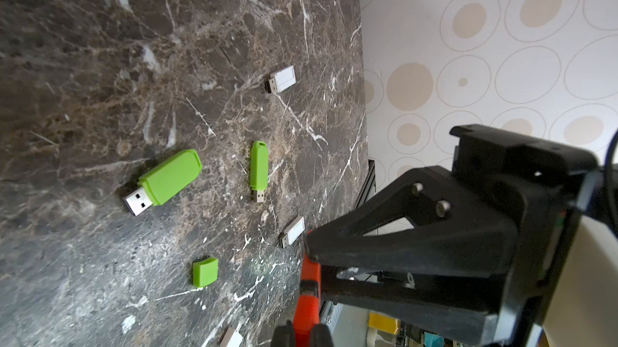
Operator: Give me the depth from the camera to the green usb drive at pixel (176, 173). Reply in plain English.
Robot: The green usb drive at pixel (176, 173) sits 0.17 meters from the camera.
